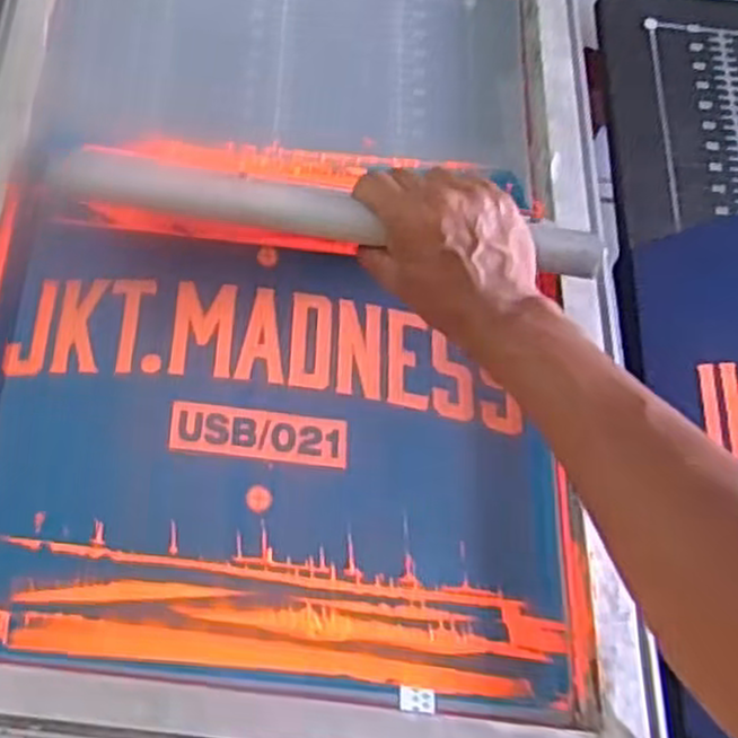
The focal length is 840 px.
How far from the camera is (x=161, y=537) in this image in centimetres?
52.7

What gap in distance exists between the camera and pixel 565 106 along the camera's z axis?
687 mm

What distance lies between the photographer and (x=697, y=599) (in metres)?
0.429

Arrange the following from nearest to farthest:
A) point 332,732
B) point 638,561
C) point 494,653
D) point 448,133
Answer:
point 638,561, point 332,732, point 494,653, point 448,133

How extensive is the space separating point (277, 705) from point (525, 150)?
446mm

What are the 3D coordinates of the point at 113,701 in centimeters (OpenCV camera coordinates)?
(-14.9, 18.9, 47.7)

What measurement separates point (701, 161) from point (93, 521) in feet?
1.813

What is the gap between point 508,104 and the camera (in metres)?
0.705

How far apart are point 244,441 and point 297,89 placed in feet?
0.984

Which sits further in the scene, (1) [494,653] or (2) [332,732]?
(1) [494,653]

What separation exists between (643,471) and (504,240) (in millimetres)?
150

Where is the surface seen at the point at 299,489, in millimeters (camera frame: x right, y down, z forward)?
(-50, 76, 558)

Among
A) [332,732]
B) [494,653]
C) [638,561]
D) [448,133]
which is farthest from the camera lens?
[448,133]

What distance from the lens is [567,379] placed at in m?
0.473

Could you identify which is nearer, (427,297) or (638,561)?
(638,561)

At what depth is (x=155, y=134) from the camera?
62.1 cm

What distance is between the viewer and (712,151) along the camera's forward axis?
74.3 cm

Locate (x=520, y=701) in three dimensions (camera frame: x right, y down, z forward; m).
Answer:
(0.082, 0.195, 0.558)

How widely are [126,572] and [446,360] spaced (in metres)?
0.261

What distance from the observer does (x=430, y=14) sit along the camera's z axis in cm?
71.8

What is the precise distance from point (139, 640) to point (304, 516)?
0.127 metres

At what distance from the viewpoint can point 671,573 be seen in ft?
1.437
